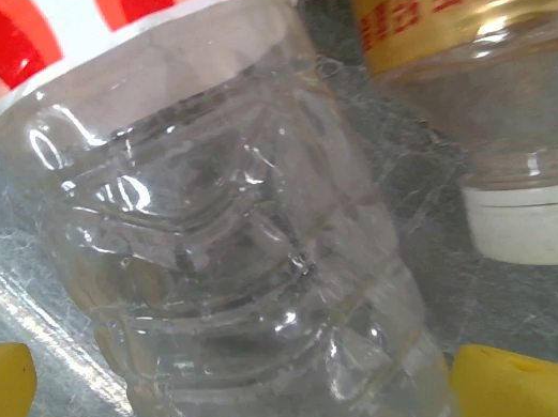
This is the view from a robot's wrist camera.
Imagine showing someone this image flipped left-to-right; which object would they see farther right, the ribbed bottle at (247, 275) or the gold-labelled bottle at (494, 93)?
The ribbed bottle.
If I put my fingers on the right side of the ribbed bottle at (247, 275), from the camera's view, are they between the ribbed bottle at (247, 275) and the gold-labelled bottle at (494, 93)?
Yes.
